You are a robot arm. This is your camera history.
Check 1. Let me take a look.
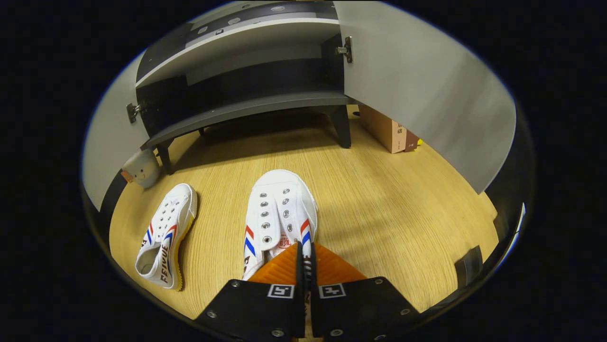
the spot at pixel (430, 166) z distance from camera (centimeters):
26
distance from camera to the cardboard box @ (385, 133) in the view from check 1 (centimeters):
30
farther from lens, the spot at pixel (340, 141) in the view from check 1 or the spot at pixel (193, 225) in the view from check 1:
spot at pixel (340, 141) in the view from check 1
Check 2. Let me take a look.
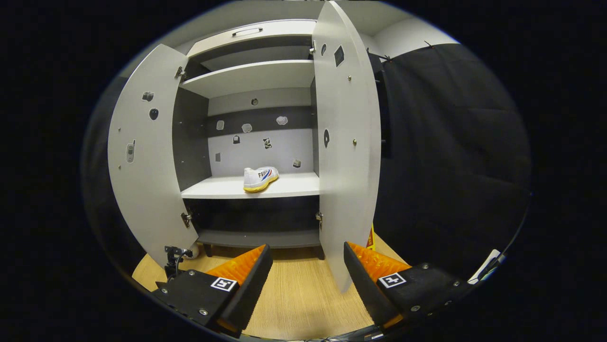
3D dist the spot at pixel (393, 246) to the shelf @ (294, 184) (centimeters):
101
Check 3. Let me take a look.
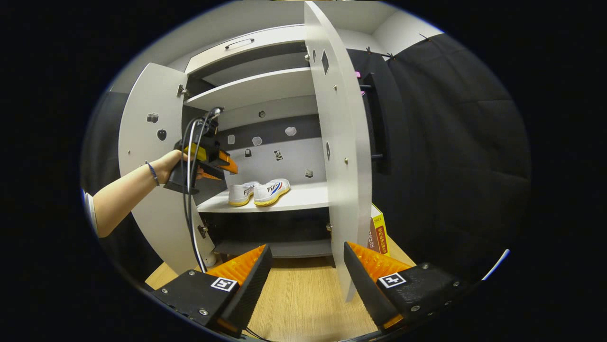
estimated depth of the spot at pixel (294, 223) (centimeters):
67
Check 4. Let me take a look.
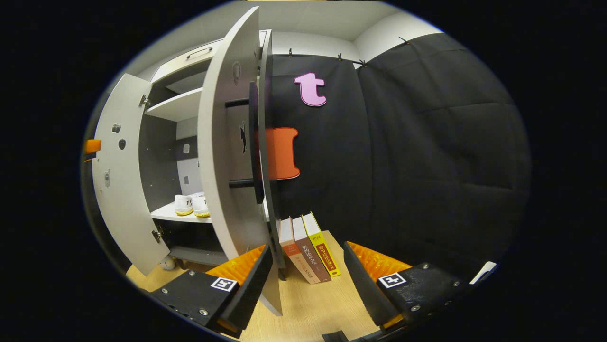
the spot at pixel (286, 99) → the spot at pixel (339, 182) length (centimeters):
66
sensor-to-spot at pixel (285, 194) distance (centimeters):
86
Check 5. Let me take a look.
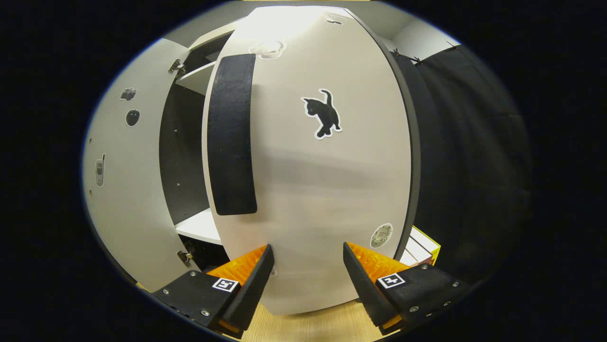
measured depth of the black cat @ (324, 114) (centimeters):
14
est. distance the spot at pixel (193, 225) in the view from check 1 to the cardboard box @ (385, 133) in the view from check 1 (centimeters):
45
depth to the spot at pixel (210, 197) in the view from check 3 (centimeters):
57
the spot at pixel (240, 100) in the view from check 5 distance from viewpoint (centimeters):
10
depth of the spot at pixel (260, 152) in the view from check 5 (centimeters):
13
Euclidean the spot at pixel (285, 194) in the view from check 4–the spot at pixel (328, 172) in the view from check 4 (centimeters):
29
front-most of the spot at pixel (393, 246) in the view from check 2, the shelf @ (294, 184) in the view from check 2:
shelf @ (294, 184) in the view from check 2
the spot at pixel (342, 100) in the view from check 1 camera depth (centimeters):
23
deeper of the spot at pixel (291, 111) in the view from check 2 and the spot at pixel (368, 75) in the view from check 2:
spot at pixel (291, 111) in the view from check 2
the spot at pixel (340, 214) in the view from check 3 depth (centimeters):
25
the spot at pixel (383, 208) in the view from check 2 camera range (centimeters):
100
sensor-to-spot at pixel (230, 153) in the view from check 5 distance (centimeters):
11
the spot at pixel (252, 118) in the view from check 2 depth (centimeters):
62
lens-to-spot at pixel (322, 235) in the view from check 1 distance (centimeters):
19
